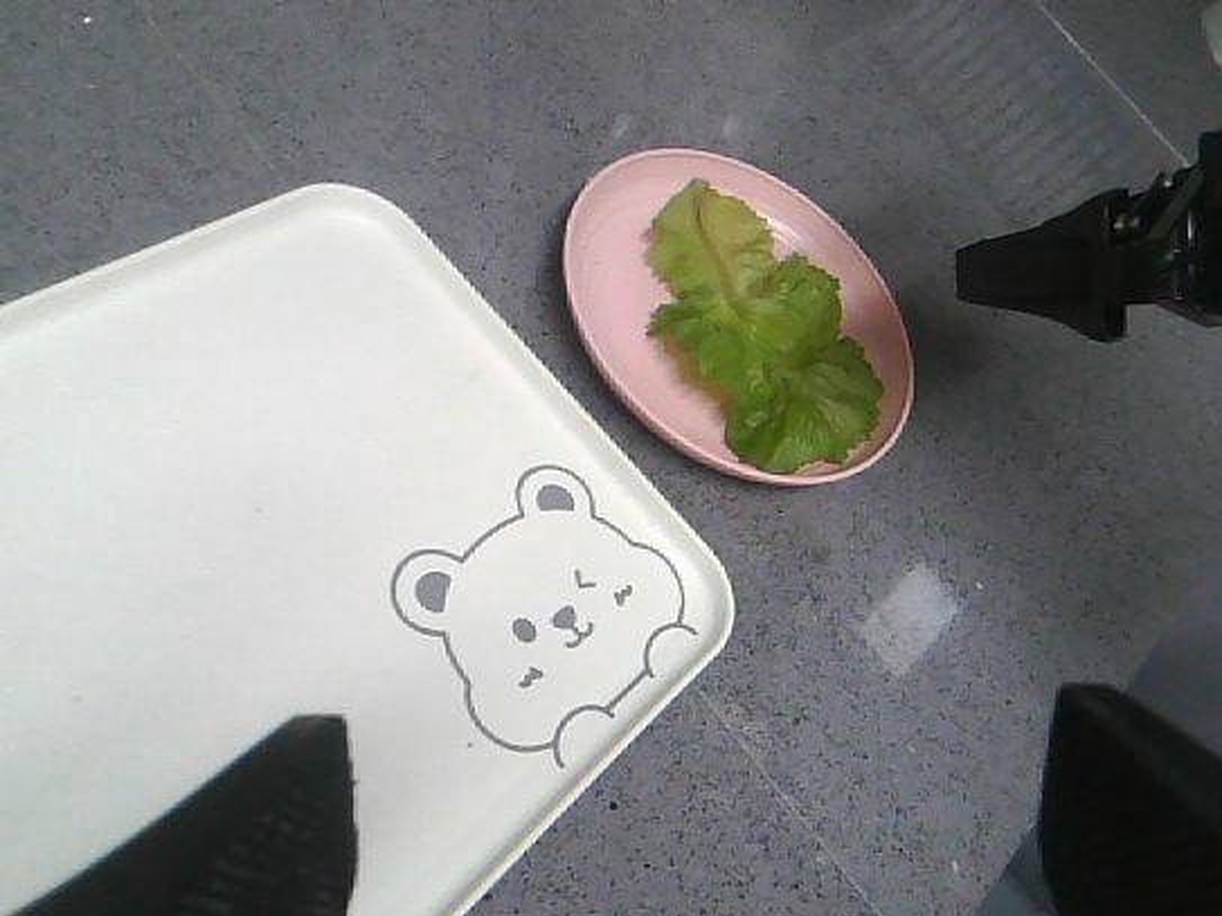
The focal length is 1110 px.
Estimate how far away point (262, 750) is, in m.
0.106
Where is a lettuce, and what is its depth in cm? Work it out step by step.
Pixel: (752, 316)
Endpoints: (671, 200), (847, 456)
Apparent size = √((847 − 671)² + (456 − 200)²) = 311 px
Real size ≈ 16.2 cm
Distance from the camera = focal length × real size ÷ apparent size = 1110 × 16.2 ÷ 311 = 57.8 cm
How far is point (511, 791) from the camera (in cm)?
40.8
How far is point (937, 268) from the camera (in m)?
0.688
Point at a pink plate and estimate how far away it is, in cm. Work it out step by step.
Pixel: (613, 286)
Endpoints: (594, 177), (876, 458)
Apparent size = √((876 − 594)² + (458 − 177)²) = 398 px
Real size ≈ 19.7 cm
Distance from the camera = focal length × real size ÷ apparent size = 1110 × 19.7 ÷ 398 = 54.9 cm
